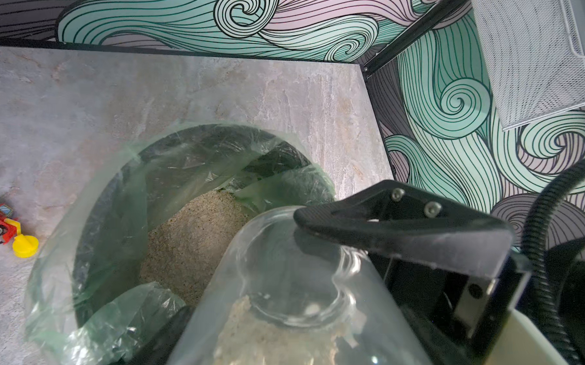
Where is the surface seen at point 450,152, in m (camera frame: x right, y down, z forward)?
(0.451, -0.079, 0.621)

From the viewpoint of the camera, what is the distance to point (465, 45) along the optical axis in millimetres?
540

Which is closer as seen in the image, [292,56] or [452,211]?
[452,211]

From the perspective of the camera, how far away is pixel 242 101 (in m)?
0.465

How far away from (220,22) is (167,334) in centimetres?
47.5

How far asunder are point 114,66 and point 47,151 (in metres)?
0.154

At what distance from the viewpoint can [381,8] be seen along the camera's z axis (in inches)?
20.03

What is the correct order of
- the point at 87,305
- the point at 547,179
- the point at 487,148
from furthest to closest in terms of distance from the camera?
the point at 487,148 → the point at 547,179 → the point at 87,305

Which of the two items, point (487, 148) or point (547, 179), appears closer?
point (547, 179)

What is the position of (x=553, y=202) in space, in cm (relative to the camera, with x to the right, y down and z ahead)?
(12.4, 0.9, 10.2)

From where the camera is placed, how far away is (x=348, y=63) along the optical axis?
68.1cm

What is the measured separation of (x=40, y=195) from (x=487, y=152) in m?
0.871

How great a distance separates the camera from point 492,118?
52.9 centimetres

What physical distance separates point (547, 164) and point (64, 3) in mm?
903

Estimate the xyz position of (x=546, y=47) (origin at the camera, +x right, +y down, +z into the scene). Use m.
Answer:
(0.452, -0.226, 0.391)

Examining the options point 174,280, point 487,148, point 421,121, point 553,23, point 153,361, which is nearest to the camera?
point 153,361

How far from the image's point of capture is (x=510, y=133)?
20.05 inches

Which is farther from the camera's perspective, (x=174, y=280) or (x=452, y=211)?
(x=174, y=280)

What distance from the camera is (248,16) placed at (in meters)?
0.418

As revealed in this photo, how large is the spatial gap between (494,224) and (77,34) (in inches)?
21.18

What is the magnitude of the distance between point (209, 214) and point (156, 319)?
0.194 metres

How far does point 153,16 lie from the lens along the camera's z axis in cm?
36.1

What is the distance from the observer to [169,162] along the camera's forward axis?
0.526 feet
